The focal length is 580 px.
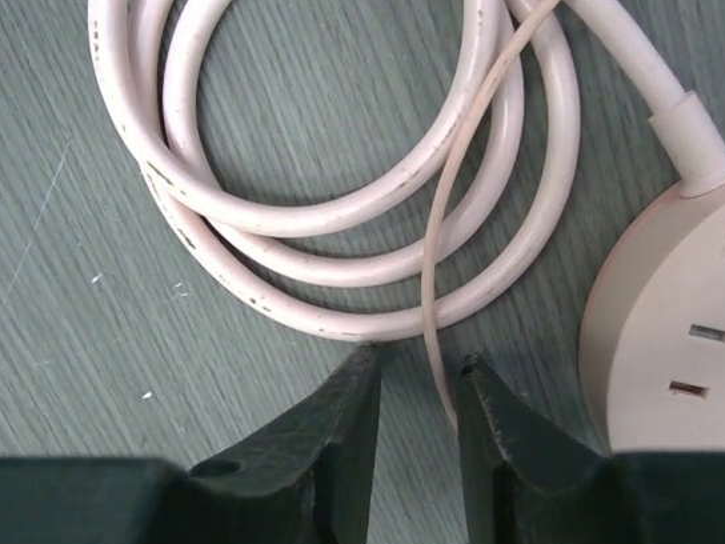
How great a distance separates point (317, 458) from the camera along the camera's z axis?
0.261 feet

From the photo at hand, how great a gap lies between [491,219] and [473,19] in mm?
46

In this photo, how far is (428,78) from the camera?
0.13 metres

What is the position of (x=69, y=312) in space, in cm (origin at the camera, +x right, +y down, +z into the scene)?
(-7.8, 1.1, 16.3)

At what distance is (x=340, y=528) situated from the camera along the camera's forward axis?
8.5 centimetres

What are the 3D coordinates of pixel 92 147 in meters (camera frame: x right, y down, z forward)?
(-0.066, -0.030, 0.150)

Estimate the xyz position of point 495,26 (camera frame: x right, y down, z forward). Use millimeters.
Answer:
(26, -48, 112)

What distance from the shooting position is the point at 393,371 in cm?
15.2

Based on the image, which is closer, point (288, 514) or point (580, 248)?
point (288, 514)

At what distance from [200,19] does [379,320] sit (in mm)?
79

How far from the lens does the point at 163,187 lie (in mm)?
137

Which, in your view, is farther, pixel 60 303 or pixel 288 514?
pixel 60 303

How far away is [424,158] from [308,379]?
0.07 metres

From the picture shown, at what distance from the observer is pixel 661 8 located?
0.395 ft

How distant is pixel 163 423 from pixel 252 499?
13.5 centimetres

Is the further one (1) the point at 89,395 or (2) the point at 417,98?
(1) the point at 89,395

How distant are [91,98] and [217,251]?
47 millimetres

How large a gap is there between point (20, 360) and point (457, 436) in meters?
0.12

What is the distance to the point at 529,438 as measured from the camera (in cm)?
8.5

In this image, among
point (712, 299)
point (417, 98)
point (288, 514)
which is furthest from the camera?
point (417, 98)

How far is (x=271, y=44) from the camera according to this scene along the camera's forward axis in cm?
13.7

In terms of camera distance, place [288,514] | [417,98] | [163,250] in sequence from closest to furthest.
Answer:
[288,514]
[417,98]
[163,250]

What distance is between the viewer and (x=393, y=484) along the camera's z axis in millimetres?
161
